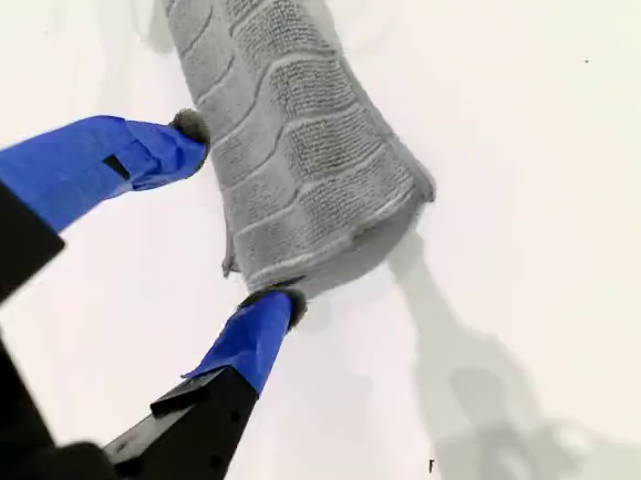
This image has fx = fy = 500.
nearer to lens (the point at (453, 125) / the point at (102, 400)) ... The point at (453, 125).
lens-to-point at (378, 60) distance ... 191 millimetres.
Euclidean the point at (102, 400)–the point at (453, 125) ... 254 millimetres.
